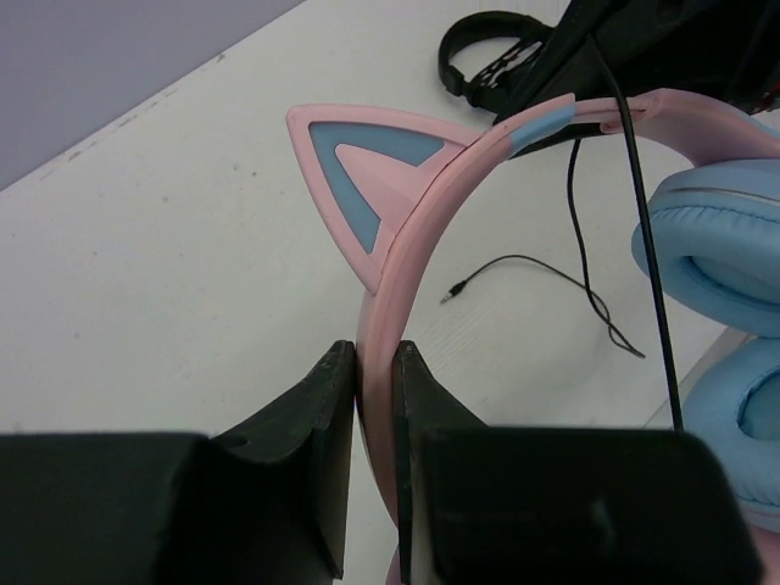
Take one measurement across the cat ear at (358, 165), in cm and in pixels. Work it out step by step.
Actual size ≈ 4.2 cm
Edge pixels: (287, 118), (416, 205)
Size in the image = sqrt((416 - 287)^2 + (205 - 118)^2) = 156 px
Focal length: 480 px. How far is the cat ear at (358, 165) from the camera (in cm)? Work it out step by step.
Distance = focal length * actual size / size in the image = 480 * 4.2 / 156 = 12.9 cm
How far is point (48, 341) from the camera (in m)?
0.494
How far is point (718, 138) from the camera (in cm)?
16.2
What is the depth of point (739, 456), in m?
0.169
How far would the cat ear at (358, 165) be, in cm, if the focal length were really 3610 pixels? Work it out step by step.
Distance = focal length * actual size / size in the image = 3610 * 4.2 / 156 = 97.2 cm
